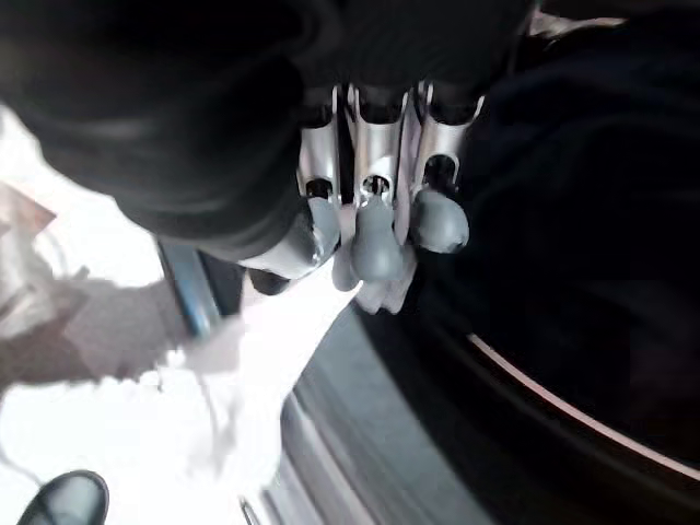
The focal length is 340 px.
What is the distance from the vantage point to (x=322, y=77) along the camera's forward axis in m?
0.062

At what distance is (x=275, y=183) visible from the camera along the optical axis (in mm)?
70

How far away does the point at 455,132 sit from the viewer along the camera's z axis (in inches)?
4.27

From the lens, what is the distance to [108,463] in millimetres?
171

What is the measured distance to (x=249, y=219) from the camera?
0.071 meters

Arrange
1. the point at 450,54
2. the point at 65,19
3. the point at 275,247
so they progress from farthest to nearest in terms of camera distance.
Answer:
the point at 275,247, the point at 450,54, the point at 65,19

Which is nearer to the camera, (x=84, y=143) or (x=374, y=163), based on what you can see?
(x=84, y=143)

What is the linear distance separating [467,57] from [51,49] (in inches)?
2.54

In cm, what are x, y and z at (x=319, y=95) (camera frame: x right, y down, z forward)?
(-0.4, -5.1, 9.6)

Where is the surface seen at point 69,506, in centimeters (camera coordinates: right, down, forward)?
(-11.9, 10.3, 15.5)

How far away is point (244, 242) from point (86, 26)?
0.147 feet

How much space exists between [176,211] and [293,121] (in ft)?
0.091

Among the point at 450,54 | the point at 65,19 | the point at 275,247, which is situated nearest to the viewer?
the point at 65,19

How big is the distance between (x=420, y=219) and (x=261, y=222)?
0.068 m

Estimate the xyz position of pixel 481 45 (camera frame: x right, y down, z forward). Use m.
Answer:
(0.027, -0.042, 0.062)

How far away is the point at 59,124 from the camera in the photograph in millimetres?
49

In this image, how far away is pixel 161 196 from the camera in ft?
0.200

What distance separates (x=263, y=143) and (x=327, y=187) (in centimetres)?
6.2

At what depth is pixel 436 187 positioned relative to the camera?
12.2 centimetres

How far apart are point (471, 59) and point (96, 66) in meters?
0.061

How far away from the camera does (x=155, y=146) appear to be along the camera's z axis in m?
0.053

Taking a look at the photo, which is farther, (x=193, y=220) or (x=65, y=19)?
(x=193, y=220)
